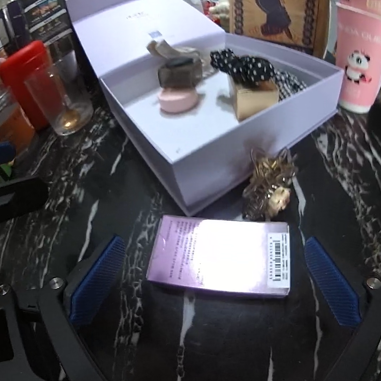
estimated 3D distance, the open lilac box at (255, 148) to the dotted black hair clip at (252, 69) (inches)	3
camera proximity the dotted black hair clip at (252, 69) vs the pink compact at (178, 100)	dotted black hair clip
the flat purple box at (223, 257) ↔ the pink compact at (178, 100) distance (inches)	7
